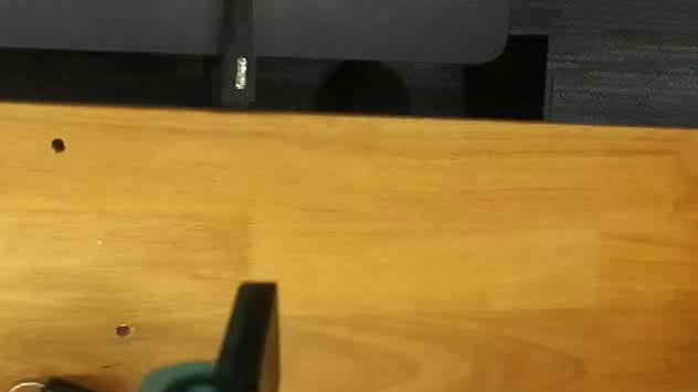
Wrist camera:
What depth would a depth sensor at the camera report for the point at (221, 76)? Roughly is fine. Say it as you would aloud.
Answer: fifty-two centimetres
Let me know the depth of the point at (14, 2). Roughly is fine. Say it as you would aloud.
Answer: forty-nine centimetres
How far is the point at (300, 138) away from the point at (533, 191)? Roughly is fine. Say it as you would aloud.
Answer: eighteen centimetres
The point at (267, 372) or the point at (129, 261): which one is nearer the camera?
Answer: the point at (267, 372)
